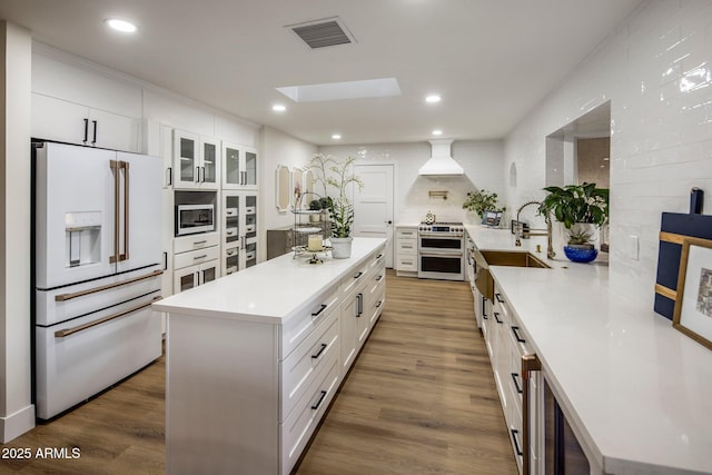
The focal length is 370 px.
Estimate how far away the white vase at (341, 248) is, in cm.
296.7
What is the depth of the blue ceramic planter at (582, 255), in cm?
265.4
